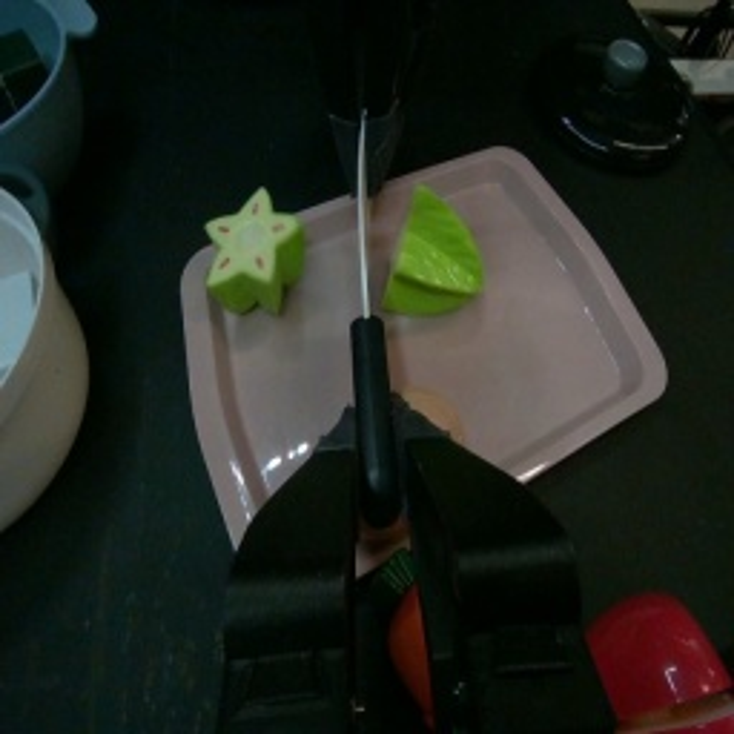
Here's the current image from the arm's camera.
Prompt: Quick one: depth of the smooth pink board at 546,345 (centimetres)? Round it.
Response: 24

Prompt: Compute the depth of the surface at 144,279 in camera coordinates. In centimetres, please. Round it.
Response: 24

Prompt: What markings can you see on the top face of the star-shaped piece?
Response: It has small reddish marks in its points around a pale centre.

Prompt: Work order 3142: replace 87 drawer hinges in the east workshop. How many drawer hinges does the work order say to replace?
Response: 87 drawer hinges

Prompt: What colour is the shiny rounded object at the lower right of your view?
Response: Red

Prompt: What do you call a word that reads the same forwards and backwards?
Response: A palindrome

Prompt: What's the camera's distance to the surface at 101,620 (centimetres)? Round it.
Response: 18

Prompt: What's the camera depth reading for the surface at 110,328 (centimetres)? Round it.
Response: 23

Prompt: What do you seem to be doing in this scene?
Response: I seem to be holding a knife over a tray of toy food, perhaps to cut something.

